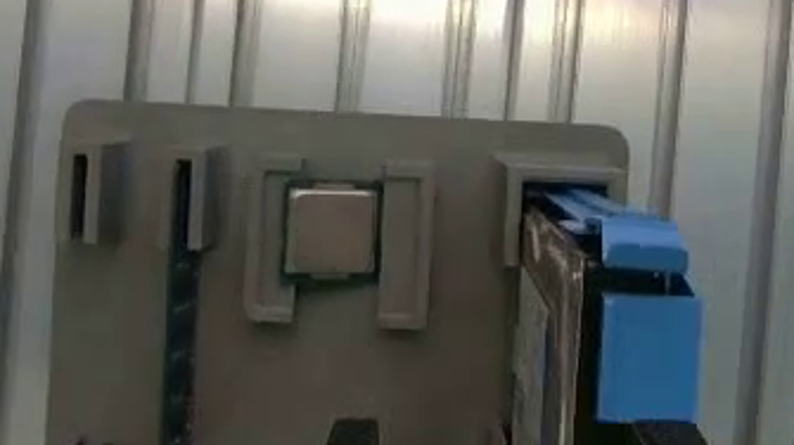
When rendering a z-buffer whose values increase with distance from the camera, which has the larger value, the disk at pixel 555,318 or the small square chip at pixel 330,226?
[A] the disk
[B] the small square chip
B
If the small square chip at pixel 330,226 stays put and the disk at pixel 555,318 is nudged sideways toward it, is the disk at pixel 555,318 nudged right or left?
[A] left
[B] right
A
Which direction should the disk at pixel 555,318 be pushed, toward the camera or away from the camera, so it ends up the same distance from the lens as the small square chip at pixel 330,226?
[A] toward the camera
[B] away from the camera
B
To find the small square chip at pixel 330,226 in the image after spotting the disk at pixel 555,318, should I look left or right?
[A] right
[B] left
B
